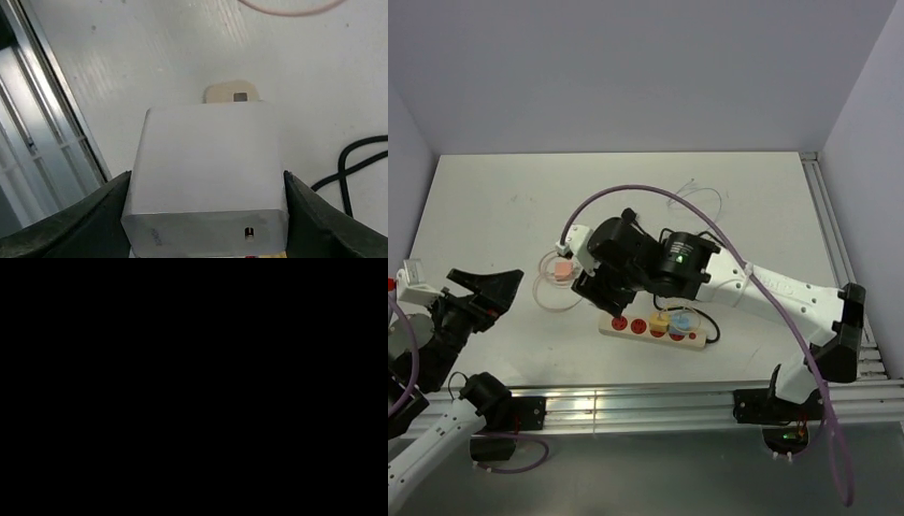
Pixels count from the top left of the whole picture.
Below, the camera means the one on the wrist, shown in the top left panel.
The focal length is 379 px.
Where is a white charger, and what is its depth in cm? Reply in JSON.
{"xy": [205, 157], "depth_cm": 13.6}
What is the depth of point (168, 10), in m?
0.368
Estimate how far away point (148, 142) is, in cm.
14.3
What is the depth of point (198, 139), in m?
0.143
